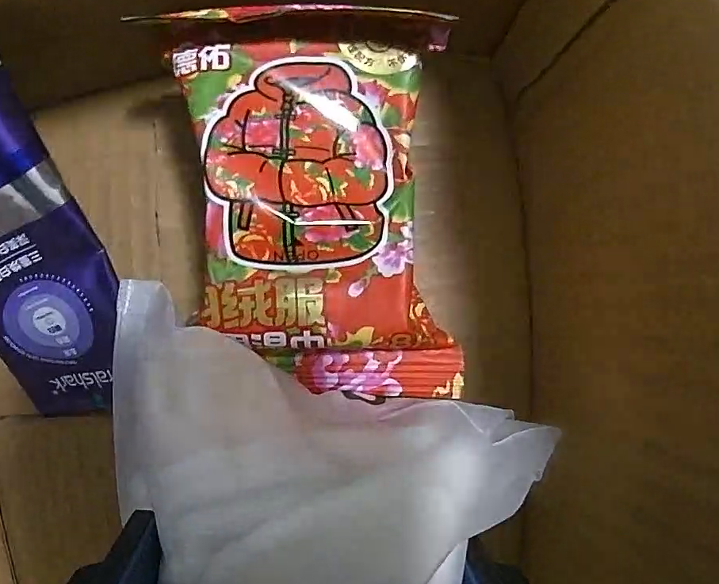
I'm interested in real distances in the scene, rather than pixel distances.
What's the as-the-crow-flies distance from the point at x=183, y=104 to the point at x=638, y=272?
142 millimetres
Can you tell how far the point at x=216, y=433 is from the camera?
94 millimetres
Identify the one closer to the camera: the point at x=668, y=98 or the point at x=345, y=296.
the point at x=668, y=98
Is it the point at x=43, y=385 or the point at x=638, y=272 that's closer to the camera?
the point at x=638, y=272
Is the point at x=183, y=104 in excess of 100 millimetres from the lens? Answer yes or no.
yes
